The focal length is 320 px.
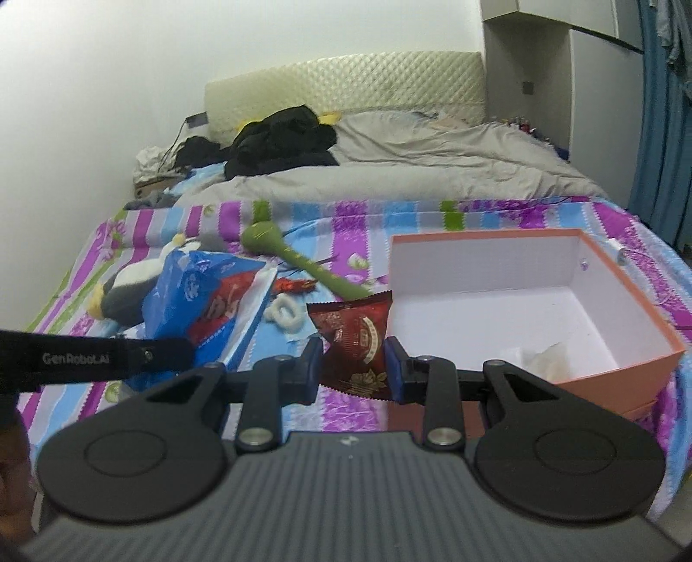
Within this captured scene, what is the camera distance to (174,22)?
1483 mm

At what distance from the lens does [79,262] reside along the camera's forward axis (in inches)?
30.57

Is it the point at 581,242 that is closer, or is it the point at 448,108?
the point at 581,242

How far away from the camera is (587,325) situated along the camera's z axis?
40.3cm

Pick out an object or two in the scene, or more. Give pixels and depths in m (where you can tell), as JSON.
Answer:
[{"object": "tissue pack", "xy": [203, 298], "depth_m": 0.196}, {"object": "dark red snack packet", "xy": [355, 341], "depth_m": 0.158}, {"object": "open pink box", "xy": [623, 279], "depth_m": 0.317}, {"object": "white ring", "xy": [283, 313]}]

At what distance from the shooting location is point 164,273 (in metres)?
0.194

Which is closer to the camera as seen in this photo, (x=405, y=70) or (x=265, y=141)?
(x=265, y=141)

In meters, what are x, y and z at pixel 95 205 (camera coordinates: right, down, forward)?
(-1.395, -0.353, 1.325)

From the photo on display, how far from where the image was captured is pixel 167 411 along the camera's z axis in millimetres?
64

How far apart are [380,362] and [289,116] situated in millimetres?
1187

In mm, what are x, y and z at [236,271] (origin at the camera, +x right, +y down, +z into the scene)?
(-79, 1, 213)

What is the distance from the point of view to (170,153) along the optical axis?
172.2cm

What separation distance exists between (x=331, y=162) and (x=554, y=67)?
1.615m

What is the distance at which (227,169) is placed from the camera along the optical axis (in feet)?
3.735

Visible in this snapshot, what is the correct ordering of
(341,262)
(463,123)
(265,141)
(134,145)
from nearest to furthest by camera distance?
(341,262) → (265,141) → (463,123) → (134,145)

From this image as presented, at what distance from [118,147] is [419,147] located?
1.724 m

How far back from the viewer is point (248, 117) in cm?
184.3

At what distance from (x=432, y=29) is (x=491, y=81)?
51.4 centimetres
